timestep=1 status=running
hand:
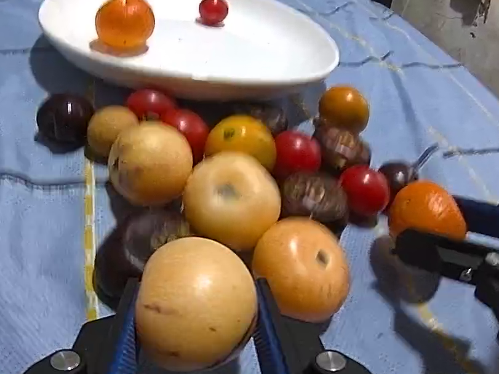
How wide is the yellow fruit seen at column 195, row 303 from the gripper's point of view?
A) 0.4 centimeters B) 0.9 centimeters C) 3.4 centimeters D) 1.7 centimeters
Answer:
C) 3.4 centimeters
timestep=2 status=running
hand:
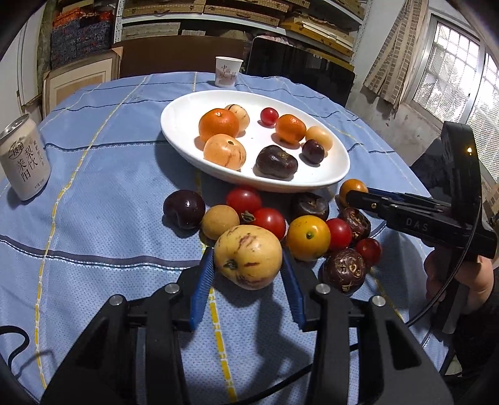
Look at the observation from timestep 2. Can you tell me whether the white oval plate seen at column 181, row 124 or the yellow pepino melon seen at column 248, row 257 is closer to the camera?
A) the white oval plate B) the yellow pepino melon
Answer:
B) the yellow pepino melon
